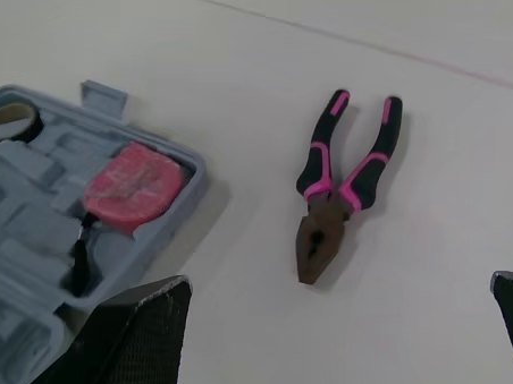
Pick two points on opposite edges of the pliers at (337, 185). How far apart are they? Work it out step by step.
Real span: about 4.8 cm
Opposite edges: (301, 174), (374, 198)
Apparent span = sqrt((374 - 301)^2 + (198 - 174)^2) = 77 px
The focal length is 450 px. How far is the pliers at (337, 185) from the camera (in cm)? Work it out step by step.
Distance from the camera = focal length * real span / apparent span = 450 * 4.8 / 77 = 28.1 cm
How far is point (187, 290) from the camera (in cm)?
10.3
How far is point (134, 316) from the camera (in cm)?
7.2
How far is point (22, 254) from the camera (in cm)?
26.3
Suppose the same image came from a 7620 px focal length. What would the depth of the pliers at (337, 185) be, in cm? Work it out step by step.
Distance from the camera = focal length * real span / apparent span = 7620 * 4.8 / 77 = 475.0 cm
